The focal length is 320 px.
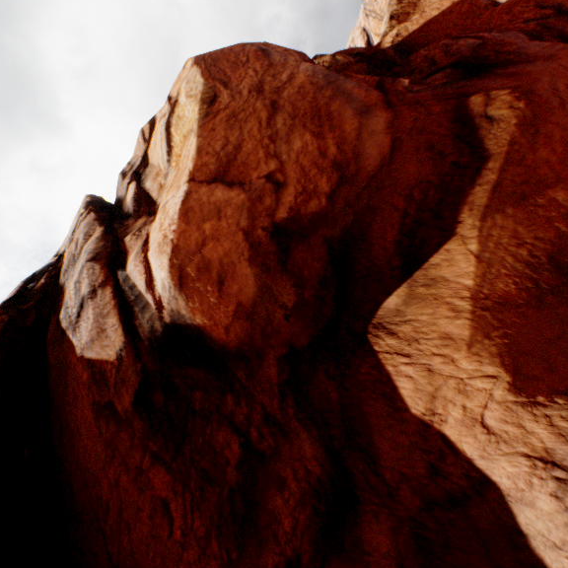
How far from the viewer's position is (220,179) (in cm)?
343

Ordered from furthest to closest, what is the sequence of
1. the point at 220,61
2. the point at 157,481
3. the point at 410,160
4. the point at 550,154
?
the point at 220,61 → the point at 157,481 → the point at 410,160 → the point at 550,154

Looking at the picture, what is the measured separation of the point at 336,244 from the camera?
10.5 ft

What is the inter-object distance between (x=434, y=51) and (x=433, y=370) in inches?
200

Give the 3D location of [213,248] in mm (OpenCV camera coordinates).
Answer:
(-688, -354, 3133)

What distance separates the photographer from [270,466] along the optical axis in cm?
302

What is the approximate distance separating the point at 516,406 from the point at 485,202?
1.48 m

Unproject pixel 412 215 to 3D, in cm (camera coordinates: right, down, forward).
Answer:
(115, -61, 278)

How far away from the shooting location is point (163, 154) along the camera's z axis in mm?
5194

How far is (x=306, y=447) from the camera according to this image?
293 cm

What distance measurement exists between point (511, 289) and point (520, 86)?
167 centimetres

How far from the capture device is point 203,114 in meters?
3.98

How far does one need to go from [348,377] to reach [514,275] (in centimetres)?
156

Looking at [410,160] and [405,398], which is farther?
[410,160]

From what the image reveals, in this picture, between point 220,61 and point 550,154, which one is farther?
point 220,61

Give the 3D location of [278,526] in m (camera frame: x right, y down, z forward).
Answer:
(-0.04, 2.21, 2.87)

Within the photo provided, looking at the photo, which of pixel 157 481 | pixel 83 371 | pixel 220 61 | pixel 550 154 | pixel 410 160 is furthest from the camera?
pixel 220 61

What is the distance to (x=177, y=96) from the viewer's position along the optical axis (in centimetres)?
483

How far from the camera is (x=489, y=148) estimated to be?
2.48 m

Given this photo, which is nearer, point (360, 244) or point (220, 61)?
point (360, 244)

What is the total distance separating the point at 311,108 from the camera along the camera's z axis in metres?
3.61

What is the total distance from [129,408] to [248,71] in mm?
4393

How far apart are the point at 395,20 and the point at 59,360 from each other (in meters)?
13.4
